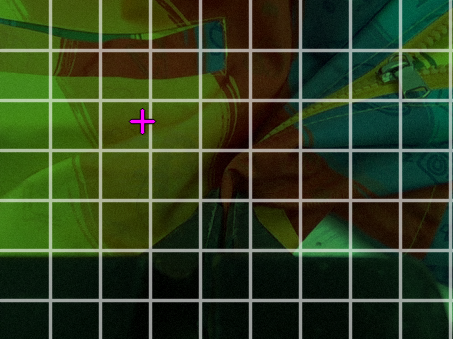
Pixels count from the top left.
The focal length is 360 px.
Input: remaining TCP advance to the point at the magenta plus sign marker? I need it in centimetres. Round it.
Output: It's 2 centimetres.
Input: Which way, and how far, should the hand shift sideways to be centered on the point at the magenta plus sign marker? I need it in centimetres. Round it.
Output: Something like 4 centimetres left.
